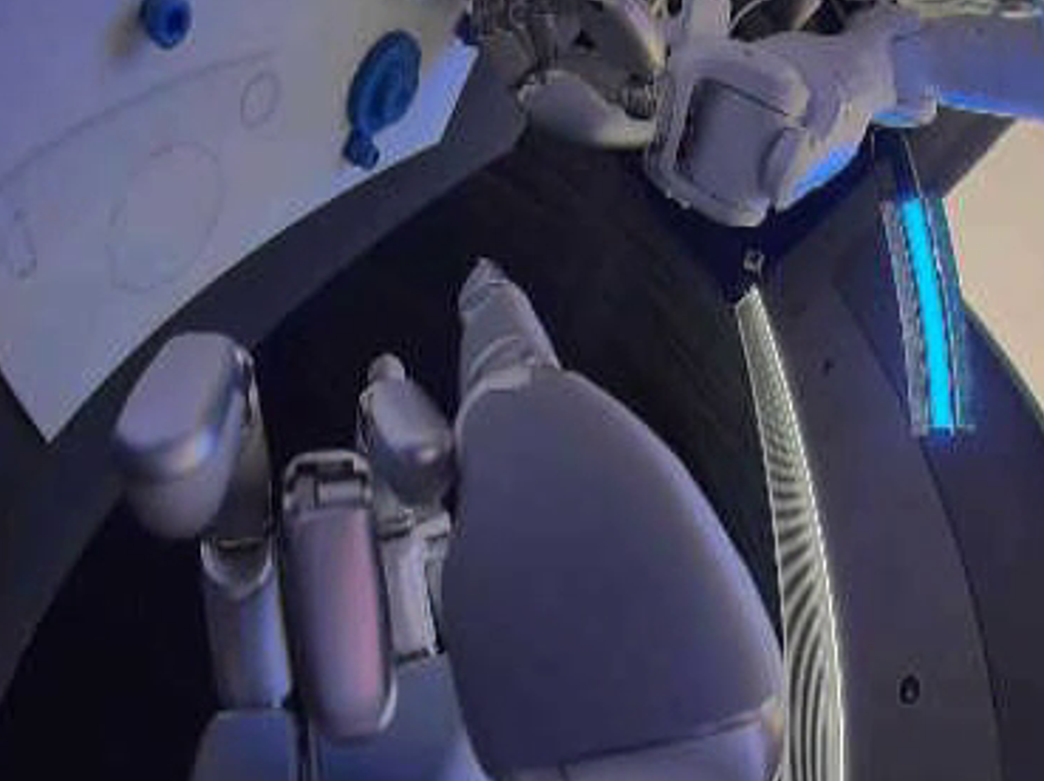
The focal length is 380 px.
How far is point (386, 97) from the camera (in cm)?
20.5
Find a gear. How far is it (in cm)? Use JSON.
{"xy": [386, 83], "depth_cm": 20.0}
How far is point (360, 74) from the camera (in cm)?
18.7
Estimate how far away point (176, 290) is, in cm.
15.6
